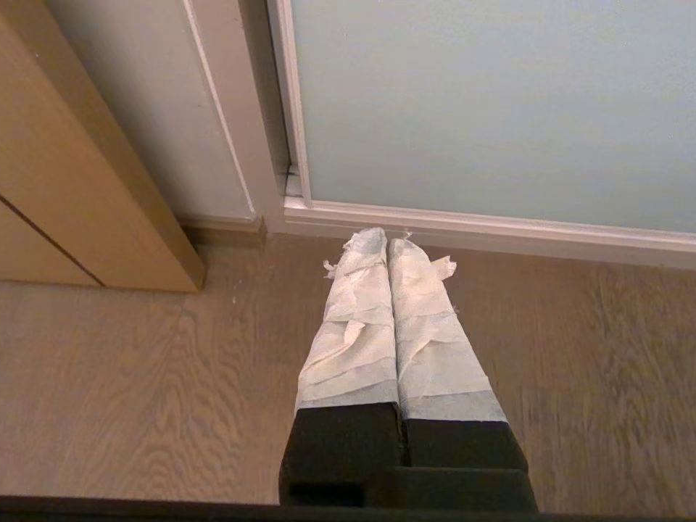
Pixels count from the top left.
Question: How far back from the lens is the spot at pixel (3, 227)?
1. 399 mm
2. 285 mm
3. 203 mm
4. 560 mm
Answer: 4. 560 mm

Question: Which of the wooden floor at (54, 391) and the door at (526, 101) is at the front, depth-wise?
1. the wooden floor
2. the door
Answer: 2. the door

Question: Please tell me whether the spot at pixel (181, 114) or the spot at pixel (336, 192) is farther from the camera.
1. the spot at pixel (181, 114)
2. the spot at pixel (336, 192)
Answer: 2. the spot at pixel (336, 192)

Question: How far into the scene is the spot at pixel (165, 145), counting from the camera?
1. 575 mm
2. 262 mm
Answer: 1. 575 mm

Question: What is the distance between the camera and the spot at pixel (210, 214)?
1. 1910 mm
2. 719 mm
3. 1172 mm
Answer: 2. 719 mm

